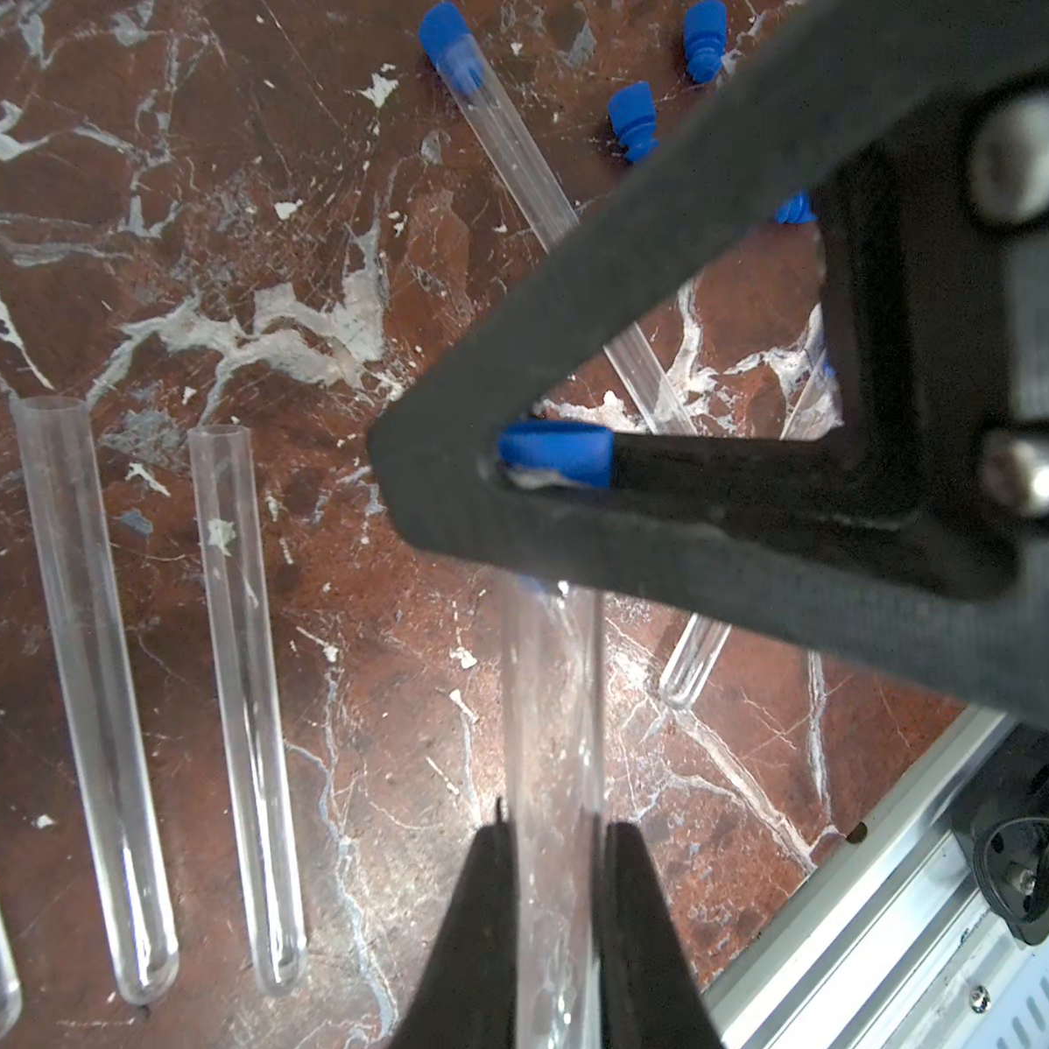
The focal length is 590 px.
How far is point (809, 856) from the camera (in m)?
0.23
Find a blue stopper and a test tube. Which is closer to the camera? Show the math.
Blue stopper: at (630, 107), depth ≈ 20.7 cm
Test tube: at (52, 425), depth ≈ 15.8 cm
Comparison: 15.8 < 20.7
Answer: test tube
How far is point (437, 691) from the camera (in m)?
0.19
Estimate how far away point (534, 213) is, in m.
0.21
